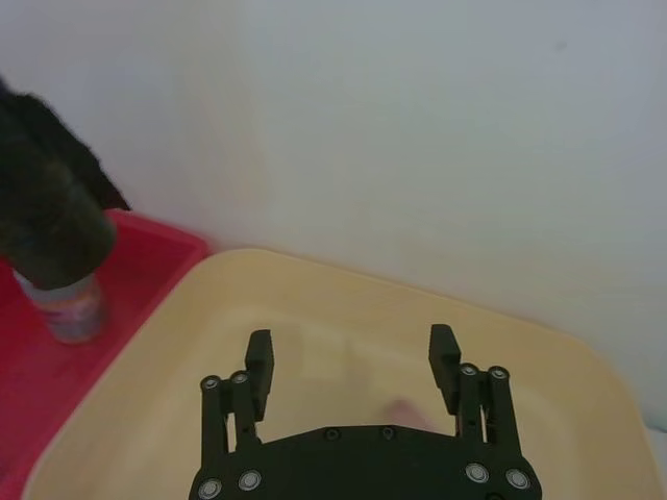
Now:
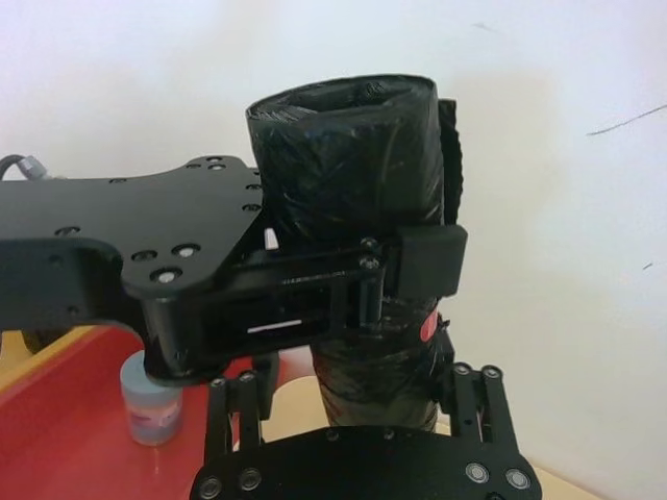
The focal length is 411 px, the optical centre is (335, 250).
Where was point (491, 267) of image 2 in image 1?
[390, 75]
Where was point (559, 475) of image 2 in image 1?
[498, 307]
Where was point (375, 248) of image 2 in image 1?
moved
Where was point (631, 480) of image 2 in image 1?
[564, 295]
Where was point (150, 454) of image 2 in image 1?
[78, 352]
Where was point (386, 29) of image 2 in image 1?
out of view
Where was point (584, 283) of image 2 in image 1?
[491, 72]
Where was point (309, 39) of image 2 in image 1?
out of view
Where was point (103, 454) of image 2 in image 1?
[26, 359]
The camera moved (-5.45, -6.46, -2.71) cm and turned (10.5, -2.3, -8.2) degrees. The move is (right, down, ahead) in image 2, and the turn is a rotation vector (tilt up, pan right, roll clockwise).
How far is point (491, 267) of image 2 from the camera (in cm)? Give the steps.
In image 1: (390, 75)
Lens distortion: small
With the camera's turn undone = (390, 75) rotated by (-10.5, 2.3, 8.2) degrees = (421, 167)
Shift in y = 167 − 267 = -100 px
Pixels from centre = 167 − 250 = -83 px
Depth = (focal length × move down − pixels from centre × move ahead) / shift = (411 × (-6.46) − (-83) × (-2.71)) / (-100) = (-2655.06 − 224.93) / (-100) = -2879.99 / (-100) = 28.8 cm
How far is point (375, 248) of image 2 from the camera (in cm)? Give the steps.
In image 1: it moved, so can't triangulate
Depth by eye ≈ 10.6 cm
